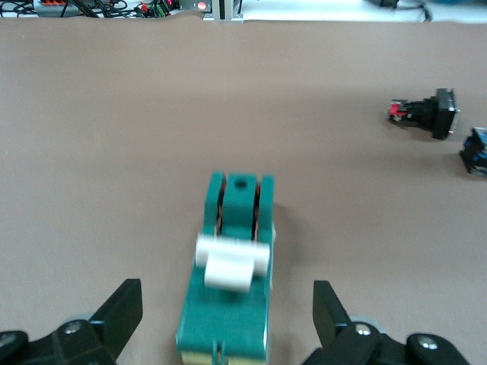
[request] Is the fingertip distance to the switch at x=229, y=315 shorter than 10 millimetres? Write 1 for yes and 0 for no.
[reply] 0
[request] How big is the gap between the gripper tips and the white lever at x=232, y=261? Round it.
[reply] Around 0.03 metres, I'd say.
